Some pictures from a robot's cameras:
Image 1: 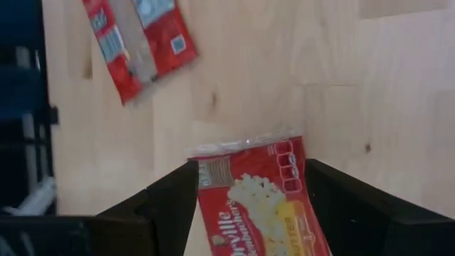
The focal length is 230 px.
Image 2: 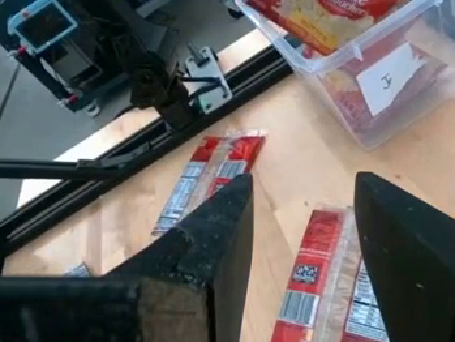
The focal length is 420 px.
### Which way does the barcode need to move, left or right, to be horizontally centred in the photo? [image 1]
right

